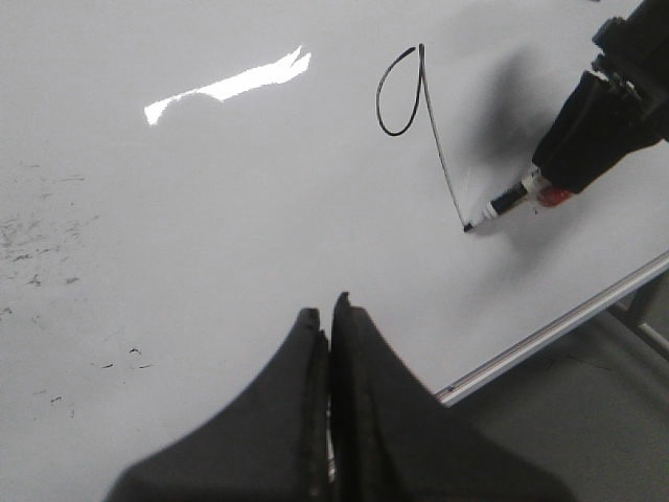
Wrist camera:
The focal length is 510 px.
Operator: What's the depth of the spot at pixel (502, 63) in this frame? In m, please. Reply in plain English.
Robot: I'd estimate 0.411 m.
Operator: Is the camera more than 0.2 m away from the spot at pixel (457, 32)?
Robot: yes
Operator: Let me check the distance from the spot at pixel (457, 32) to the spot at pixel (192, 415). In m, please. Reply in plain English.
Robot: Straight line: 0.347 m.
